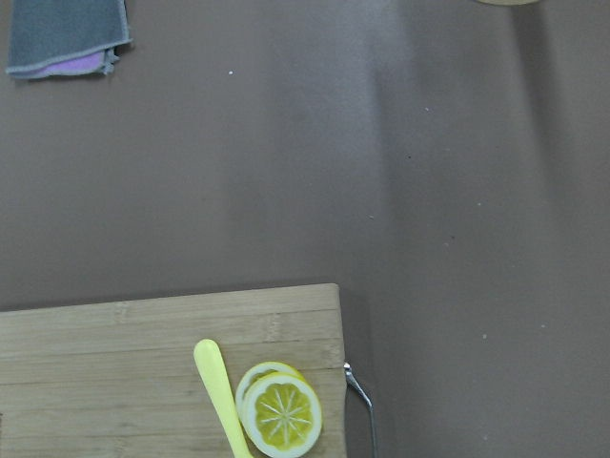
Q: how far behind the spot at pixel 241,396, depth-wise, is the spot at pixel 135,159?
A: 0.078 m.
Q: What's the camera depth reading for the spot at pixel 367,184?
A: 0.375 m.
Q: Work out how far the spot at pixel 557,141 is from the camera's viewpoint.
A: 0.352 m.
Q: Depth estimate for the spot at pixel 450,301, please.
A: 0.348 m.
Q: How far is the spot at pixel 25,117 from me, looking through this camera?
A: 0.447 m.
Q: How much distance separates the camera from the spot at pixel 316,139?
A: 0.389 m.
